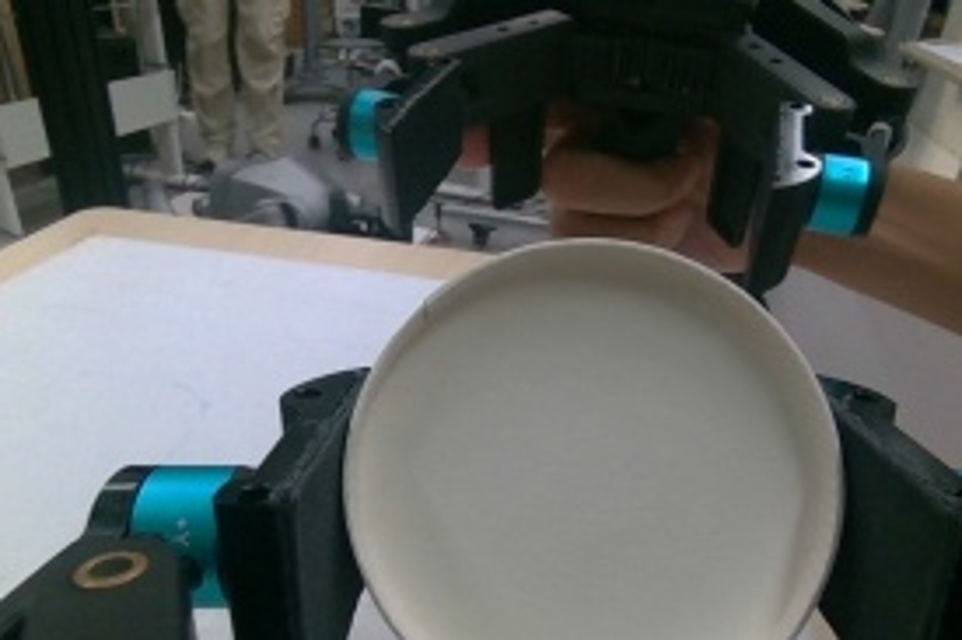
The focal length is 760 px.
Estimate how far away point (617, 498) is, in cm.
8.4
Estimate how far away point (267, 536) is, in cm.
7.2
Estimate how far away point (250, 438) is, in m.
0.386
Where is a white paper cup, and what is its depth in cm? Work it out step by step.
Location: (596, 452)
Endpoints: (348, 487), (841, 487)
Apparent size = 841 - 348 = 493 px
True size ≈ 5.3 cm
Distance from the camera = focal length × true size / apparent size = 760 × 5.3 / 493 = 8.2 cm
